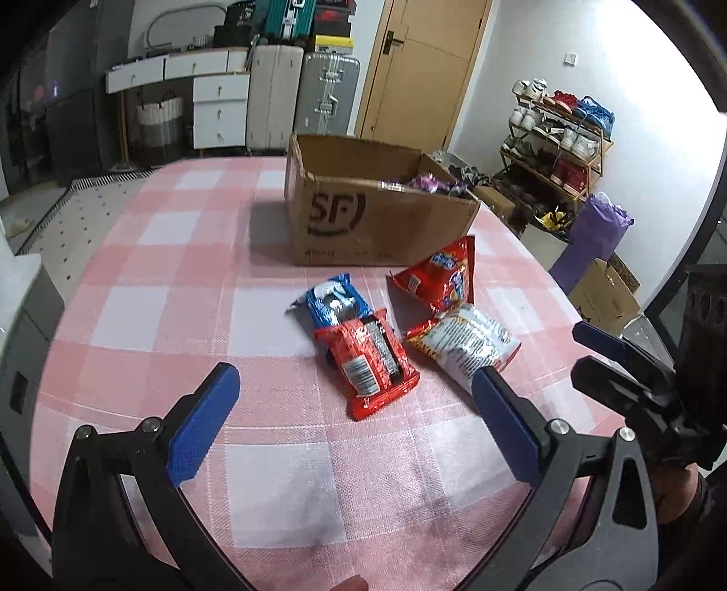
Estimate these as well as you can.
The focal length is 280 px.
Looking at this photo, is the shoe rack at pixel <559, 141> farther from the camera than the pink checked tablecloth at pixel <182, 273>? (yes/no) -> Yes.
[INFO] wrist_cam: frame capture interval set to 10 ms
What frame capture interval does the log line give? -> 10 ms
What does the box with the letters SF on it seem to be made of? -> It seems to be made of brown cardboard.
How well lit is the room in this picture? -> The room is brightly and fairly evenly lit, so the table and the things on it are easy to see.
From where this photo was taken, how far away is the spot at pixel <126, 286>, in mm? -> Approximately 242 millimeters.
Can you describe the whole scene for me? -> A table with a pink and white checked cloth holds a cardboard box and several colourful snack packets, with the dark jaws of a gripper reaching in from the near edge. Behind it are suitcases, a white set of drawers, a wooden door and a rack full of shoes.
